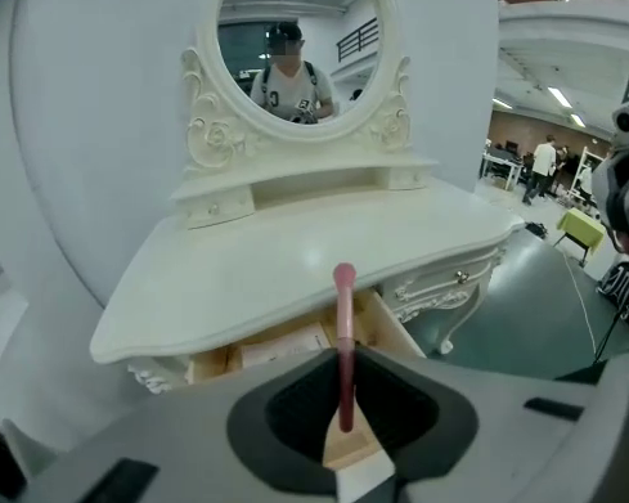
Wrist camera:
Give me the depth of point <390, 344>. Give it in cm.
About 27.8 centimeters.
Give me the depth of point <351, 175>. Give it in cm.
About 58.4 centimeters.
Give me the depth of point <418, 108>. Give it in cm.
About 52.6 centimeters.
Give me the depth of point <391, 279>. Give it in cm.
About 32.3 centimeters.
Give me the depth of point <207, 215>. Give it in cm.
About 42.4 centimeters.
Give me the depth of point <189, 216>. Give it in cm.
About 42.0 centimeters.
